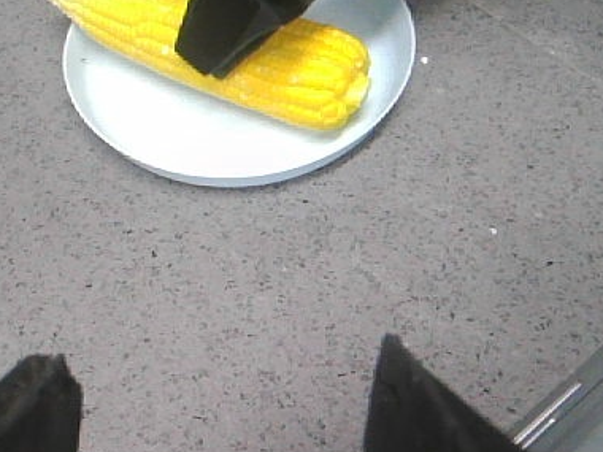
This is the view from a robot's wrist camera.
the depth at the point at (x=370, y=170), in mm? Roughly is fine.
384 millimeters.

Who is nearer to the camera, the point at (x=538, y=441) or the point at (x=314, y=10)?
The point at (x=538, y=441).

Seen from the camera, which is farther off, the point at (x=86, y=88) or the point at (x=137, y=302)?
The point at (x=86, y=88).

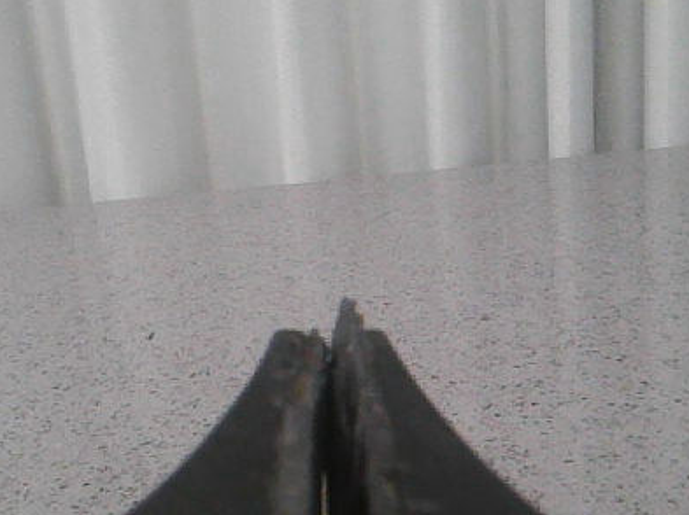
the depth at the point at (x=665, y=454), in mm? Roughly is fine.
317 millimeters.

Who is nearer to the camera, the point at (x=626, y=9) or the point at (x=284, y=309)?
The point at (x=284, y=309).

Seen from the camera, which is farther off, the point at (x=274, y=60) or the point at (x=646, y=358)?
The point at (x=274, y=60).

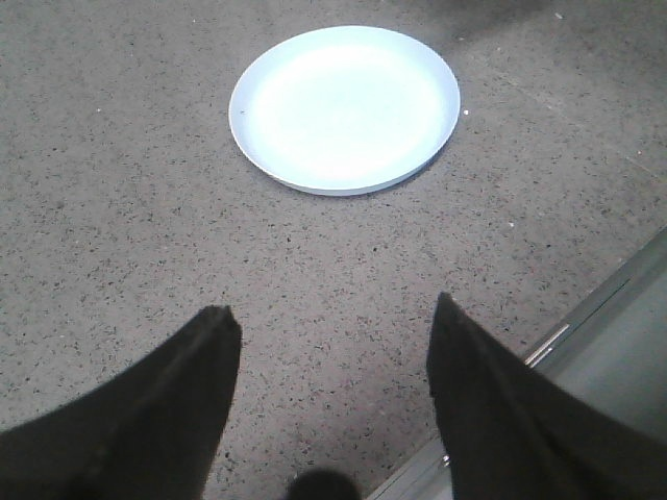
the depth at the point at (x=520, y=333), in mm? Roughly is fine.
311 millimeters.

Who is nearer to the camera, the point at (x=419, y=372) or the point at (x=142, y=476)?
The point at (x=142, y=476).

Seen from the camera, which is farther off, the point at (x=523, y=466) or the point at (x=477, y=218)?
The point at (x=477, y=218).

